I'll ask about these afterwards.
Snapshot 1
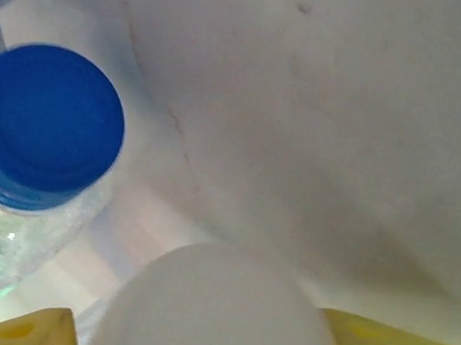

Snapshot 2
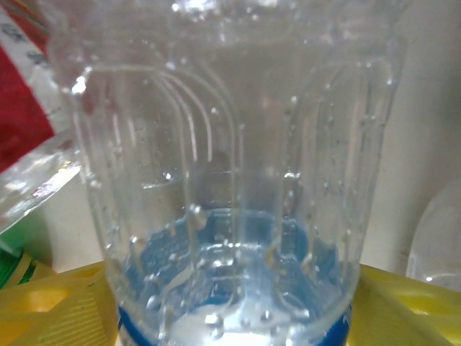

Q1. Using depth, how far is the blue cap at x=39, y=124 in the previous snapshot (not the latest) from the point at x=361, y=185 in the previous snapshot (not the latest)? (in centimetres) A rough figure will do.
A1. 6

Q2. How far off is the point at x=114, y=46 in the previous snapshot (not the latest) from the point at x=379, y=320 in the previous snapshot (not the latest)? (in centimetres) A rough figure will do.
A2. 8

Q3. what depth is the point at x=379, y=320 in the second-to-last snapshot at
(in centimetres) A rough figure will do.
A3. 9

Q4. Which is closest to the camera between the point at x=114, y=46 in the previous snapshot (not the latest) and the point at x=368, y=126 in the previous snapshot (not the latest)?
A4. point at x=368, y=126 in the previous snapshot (not the latest)

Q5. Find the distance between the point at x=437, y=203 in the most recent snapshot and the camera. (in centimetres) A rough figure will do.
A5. 11

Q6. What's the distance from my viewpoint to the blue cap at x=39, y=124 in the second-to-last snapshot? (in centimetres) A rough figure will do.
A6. 8

